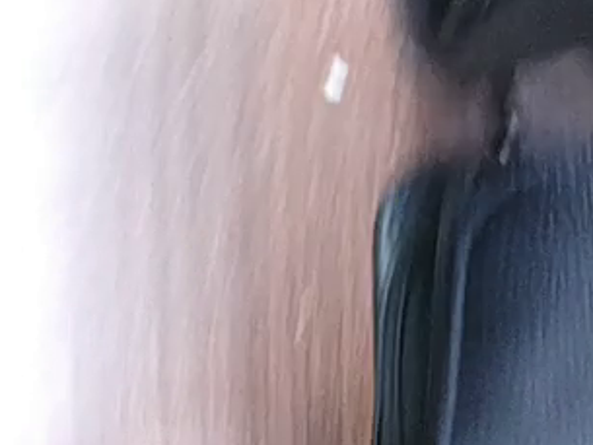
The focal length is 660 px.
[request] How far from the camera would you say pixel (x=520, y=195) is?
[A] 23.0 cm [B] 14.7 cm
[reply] [B] 14.7 cm
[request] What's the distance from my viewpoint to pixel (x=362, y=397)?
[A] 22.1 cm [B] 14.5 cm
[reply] [B] 14.5 cm
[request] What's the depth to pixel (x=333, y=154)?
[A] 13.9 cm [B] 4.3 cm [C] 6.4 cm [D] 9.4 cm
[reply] [A] 13.9 cm
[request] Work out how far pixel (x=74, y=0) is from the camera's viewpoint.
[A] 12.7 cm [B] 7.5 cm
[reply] [A] 12.7 cm
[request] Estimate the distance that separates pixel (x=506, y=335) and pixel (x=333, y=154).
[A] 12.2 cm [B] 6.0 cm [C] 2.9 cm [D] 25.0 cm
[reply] [B] 6.0 cm
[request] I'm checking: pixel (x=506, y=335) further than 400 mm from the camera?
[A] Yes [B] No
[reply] [B] No
